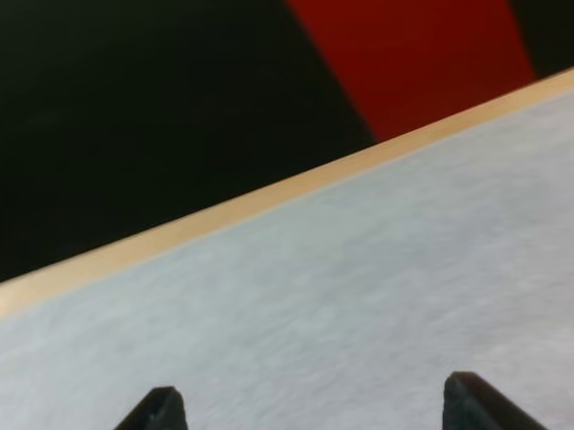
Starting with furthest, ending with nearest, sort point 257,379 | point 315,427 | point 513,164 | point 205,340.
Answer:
point 513,164 → point 205,340 → point 257,379 → point 315,427

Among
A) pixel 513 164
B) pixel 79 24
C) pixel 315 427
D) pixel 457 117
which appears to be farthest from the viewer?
pixel 79 24

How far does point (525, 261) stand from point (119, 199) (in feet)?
2.171

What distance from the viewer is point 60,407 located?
523mm

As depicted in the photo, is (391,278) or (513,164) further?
(513,164)

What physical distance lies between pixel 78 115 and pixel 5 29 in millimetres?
147

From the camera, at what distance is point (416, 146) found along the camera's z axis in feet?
2.294

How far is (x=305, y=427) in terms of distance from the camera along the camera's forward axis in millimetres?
473

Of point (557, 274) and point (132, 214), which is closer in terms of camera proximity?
point (557, 274)

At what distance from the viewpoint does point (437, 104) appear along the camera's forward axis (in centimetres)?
111.6

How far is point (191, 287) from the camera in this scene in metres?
0.601

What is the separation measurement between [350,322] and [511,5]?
731mm

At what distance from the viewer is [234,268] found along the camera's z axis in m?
0.610

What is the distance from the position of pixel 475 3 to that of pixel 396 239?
579 mm

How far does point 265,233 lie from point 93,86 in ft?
1.316

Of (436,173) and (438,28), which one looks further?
(438,28)

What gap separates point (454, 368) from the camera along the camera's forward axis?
0.489m

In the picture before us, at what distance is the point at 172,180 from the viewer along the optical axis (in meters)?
1.019

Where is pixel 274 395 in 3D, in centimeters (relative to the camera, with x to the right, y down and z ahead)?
(-1.0, 14.3, 49.8)

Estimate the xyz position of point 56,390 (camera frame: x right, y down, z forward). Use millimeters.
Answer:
(-196, 149, 537)

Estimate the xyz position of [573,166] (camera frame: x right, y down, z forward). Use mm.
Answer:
(282, -47, 632)

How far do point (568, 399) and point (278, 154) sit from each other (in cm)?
68.3

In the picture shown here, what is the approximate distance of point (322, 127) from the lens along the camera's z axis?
1060 mm
